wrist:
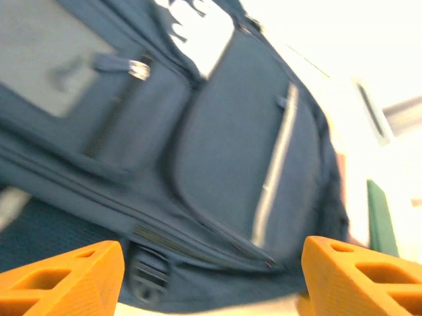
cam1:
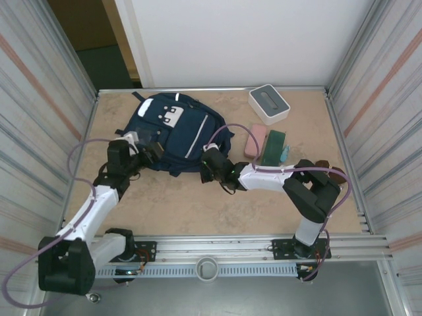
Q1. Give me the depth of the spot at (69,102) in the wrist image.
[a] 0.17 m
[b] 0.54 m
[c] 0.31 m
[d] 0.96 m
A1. a

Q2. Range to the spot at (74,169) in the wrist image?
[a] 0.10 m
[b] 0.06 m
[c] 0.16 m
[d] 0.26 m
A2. c

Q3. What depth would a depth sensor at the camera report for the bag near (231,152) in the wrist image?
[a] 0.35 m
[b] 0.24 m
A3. b

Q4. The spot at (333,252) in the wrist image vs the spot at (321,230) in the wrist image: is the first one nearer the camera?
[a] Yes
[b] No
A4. a

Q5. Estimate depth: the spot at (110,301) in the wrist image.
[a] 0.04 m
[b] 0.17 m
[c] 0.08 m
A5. c

